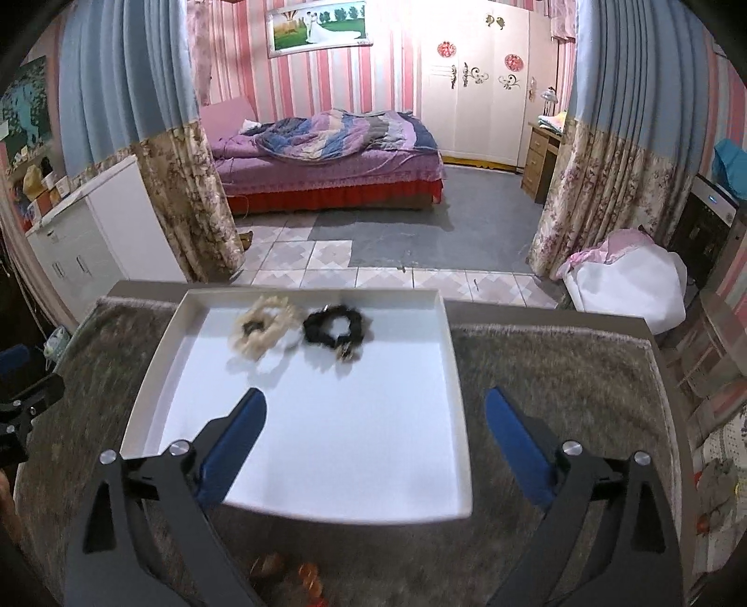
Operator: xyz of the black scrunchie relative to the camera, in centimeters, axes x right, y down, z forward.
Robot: -6.0, 1.4, 31.8
